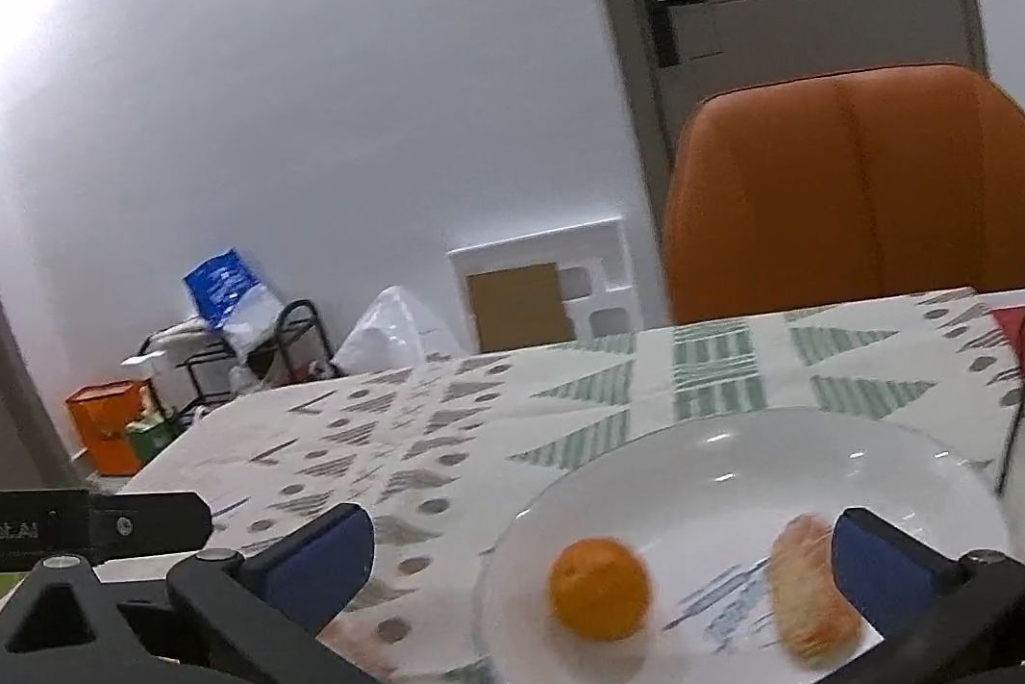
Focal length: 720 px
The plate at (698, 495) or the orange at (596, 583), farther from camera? The plate
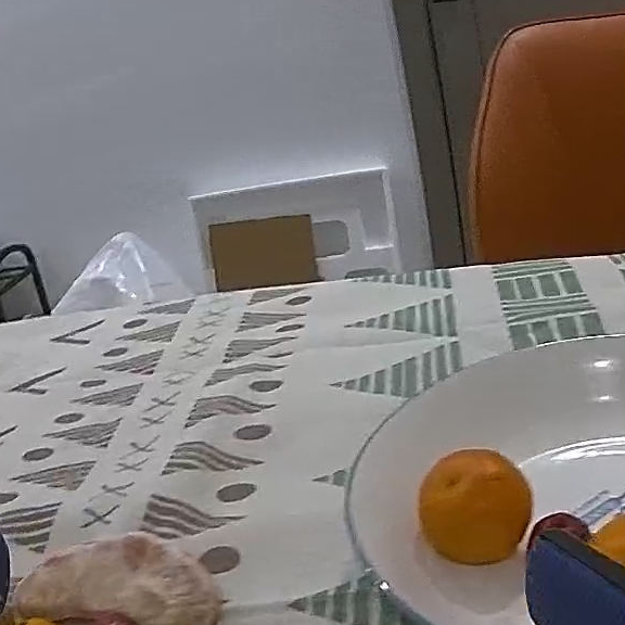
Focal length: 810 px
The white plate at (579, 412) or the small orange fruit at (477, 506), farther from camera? The white plate
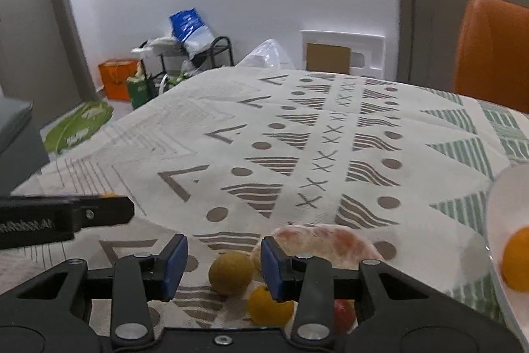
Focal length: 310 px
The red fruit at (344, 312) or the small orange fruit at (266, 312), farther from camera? The small orange fruit
